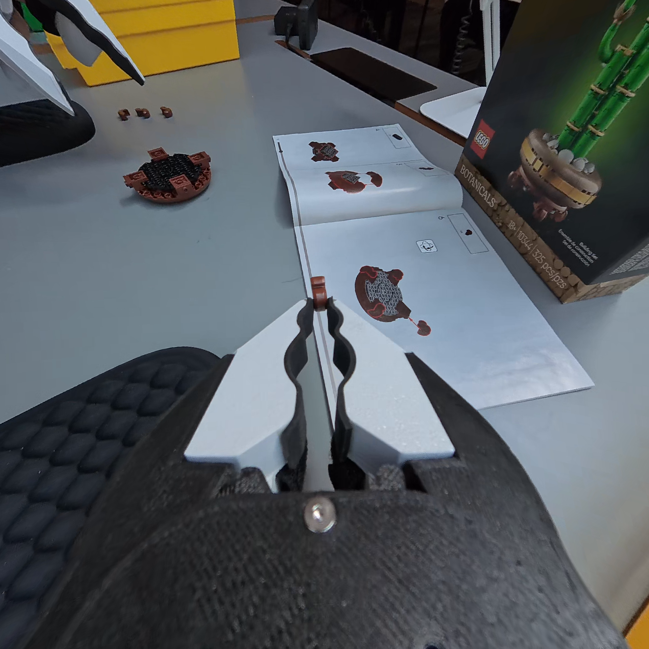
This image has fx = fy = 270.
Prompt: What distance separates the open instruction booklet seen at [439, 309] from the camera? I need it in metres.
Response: About 0.216 metres.

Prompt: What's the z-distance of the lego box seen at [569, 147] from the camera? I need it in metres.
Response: About 0.189 metres.

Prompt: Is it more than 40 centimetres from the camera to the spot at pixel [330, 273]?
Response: No.

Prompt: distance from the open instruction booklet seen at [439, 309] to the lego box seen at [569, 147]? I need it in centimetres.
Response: About 13.9 centimetres.

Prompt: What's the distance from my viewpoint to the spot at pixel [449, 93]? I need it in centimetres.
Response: About 44.0 centimetres.

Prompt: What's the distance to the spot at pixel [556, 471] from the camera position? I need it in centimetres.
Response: About 15.7 centimetres.

